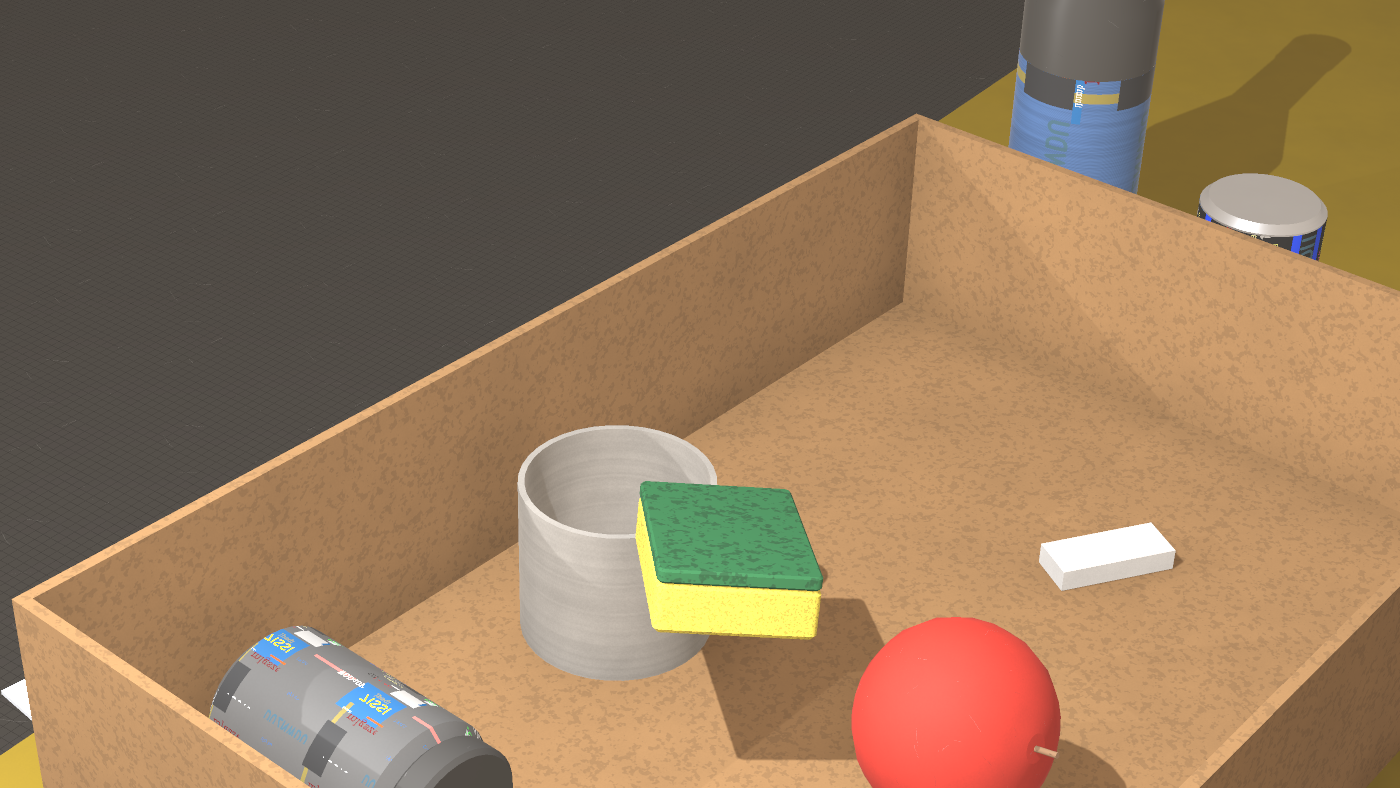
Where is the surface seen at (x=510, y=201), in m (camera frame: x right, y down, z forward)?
(-0.245, -0.249, 2.963)

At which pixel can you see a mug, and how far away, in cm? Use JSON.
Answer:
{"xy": [597, 572], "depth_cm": 100.5}

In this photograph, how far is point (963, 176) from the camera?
49.89 inches

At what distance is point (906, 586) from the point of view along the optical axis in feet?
3.619

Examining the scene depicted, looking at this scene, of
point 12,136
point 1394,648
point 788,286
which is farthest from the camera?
point 12,136

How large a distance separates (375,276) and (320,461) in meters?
1.822

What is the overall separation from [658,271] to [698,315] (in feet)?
0.166

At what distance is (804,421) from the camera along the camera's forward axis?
1224 mm

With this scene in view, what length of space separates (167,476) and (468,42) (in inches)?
45.80

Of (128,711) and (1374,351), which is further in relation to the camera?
(1374,351)

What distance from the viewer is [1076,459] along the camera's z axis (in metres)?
1.200

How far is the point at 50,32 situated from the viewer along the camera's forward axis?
3.373 meters

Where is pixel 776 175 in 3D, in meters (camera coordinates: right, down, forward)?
(0.102, -0.291, 3.046)

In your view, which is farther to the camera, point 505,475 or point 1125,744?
point 505,475

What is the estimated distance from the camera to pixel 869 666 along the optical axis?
0.908 meters

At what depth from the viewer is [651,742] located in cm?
100.2

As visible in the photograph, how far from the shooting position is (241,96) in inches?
126.24

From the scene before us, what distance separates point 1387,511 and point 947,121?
0.493m
